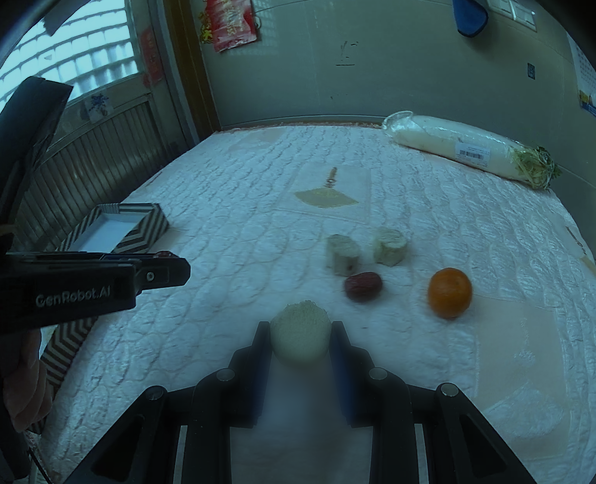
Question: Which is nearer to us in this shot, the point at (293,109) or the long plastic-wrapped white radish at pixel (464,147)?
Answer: The long plastic-wrapped white radish at pixel (464,147)

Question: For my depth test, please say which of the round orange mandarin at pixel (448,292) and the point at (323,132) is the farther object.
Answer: The point at (323,132)

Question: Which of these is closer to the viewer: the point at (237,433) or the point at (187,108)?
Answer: The point at (237,433)

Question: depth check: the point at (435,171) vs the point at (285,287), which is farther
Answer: The point at (435,171)

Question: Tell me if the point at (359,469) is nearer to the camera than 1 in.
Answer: No

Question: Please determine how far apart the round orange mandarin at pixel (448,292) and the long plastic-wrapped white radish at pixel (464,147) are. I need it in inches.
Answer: 11.4 in

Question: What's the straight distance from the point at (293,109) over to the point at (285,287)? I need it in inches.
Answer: 26.2 in

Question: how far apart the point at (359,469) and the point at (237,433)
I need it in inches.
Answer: 2.9 in

